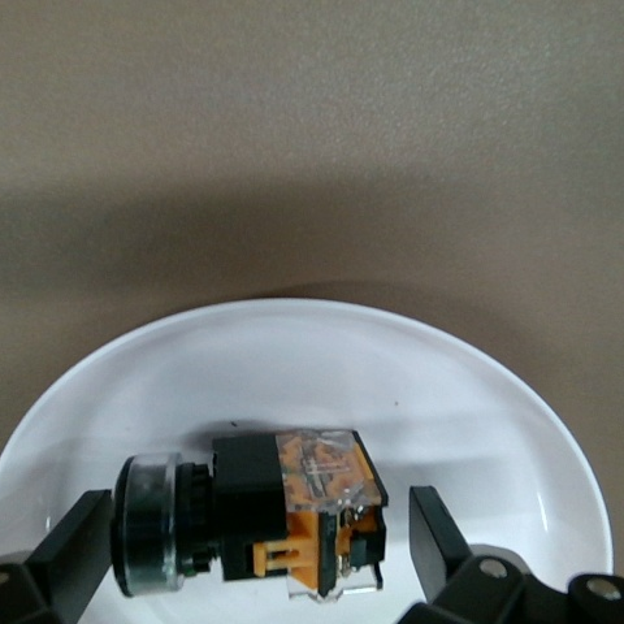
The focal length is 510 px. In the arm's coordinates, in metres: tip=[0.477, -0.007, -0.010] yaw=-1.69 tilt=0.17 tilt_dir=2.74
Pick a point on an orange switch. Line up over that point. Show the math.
Orange switch: pixel (254, 514)
Going straight down, the gripper lands at: (260, 497)
Offset right in the image ≈ 0.003 m
Offset up in the image ≈ 0.025 m, after correcting for the viewing angle (in raw pixels, the point is below the landing spot)
Image right, in the arm's axes = (cos(yaw), sin(yaw)) = (cos(-1.69), sin(-1.69)) = (-0.119, -0.993)
Image up, in the arm's axes = (-sin(yaw), cos(yaw)) = (0.993, -0.119)
Move = offset right · image right + offset up · image up = 0.003 · (-0.119, -0.993) + 0.025 · (0.993, -0.119) = (0.024, -0.006) m
New position = tip + move = (0.477, -0.007) + (0.024, -0.006) = (0.501, -0.013) m
Distance to move = √(0.024² + (-0.006)²) = 0.025 m
Lined up to begin with (within 0.02 m)? 0.025 ≥ 0.02, so no
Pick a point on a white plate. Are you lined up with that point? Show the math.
White plate: pixel (291, 364)
Going straight down, the gripper lands at: (260, 497)
Offset right in the image ≈ 0.011 m
Offset up in the image ≈ 0.050 m
Image right, in the arm's axes = (cos(yaw), sin(yaw)) = (cos(-1.69), sin(-1.69)) = (-0.119, -0.993)
Image up, in the arm's axes = (-sin(yaw), cos(yaw)) = (0.993, -0.119)
Move = offset right · image right + offset up · image up = 0.011 · (-0.119, -0.993) + 0.050 · (0.993, -0.119) = (0.048, -0.017) m
New position = tip + move = (0.477, -0.007) + (0.048, -0.017) = (0.525, -0.024) m
Distance to move = √(0.048² + (-0.017)²) = 0.051 m
Lined up (within 0.02 m)? 0.051 ≥ 0.02, so no
